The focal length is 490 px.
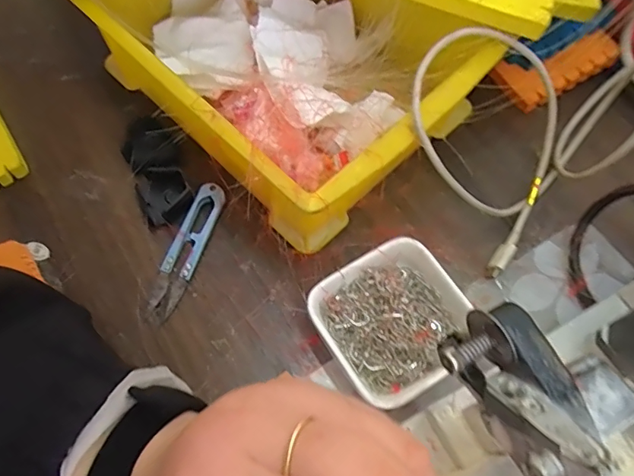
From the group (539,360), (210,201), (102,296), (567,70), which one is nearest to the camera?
(539,360)

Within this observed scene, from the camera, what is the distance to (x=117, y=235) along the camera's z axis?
332mm

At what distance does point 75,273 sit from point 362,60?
0.26m

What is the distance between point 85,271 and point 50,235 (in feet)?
0.13

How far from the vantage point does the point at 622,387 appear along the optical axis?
176 mm

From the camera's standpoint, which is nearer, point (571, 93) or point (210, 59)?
point (210, 59)

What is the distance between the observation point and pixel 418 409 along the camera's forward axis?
27.0 cm

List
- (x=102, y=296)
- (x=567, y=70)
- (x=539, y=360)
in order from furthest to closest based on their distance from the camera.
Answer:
1. (x=567, y=70)
2. (x=102, y=296)
3. (x=539, y=360)

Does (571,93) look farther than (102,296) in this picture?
Yes

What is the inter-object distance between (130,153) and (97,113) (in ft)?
0.19

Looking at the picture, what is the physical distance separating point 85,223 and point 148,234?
4.8 cm

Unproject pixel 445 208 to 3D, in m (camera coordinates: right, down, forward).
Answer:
(0.087, -0.019, 0.348)

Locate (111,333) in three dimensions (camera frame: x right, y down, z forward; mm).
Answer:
(-132, 61, 301)

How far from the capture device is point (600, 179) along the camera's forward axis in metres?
0.37

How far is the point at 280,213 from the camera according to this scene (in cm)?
32.0

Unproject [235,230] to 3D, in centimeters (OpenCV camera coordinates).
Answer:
(-5.7, -0.4, 33.5)

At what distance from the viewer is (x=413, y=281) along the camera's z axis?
307 mm

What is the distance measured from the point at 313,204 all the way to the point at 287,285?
7.9 cm

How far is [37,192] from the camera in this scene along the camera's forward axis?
0.35 meters

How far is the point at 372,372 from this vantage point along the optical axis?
28.3cm

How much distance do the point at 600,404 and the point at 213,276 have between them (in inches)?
8.89

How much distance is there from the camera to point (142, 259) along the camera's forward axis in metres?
0.32

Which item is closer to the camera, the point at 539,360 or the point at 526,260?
the point at 539,360
